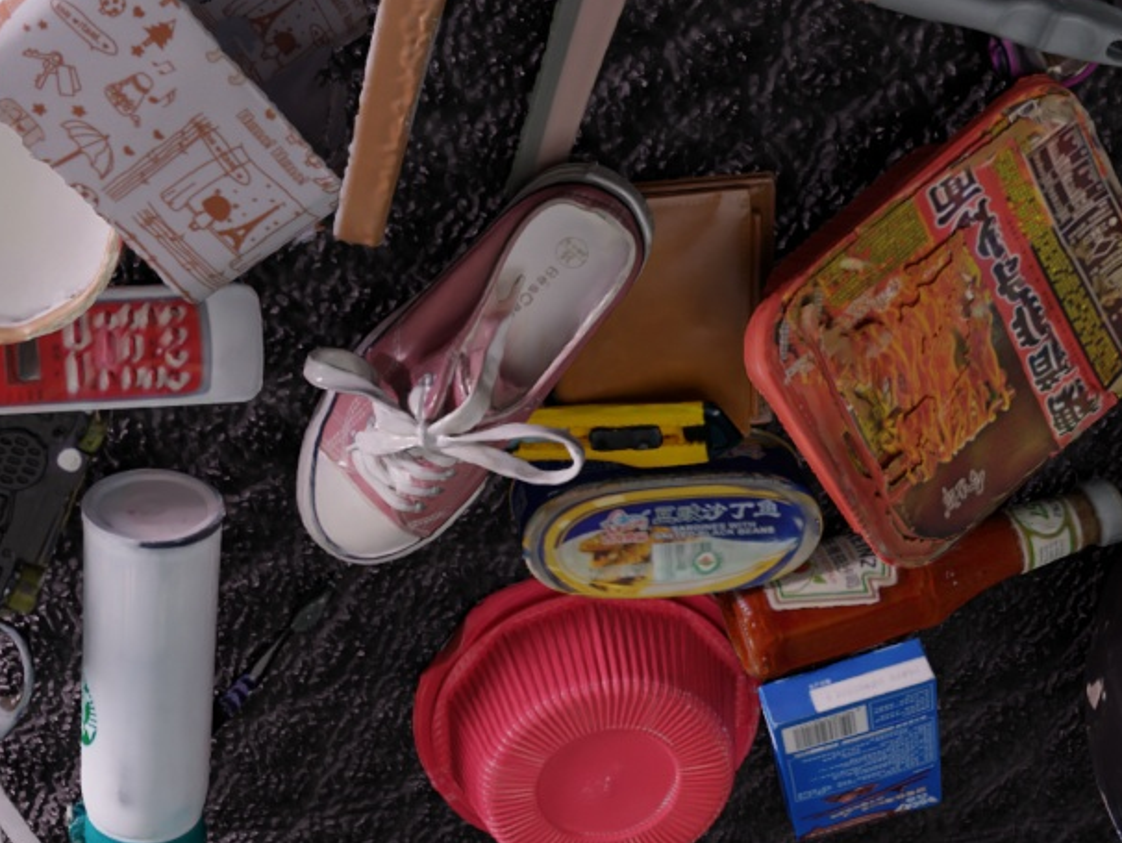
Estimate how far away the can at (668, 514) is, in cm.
83.3
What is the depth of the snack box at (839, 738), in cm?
89.9
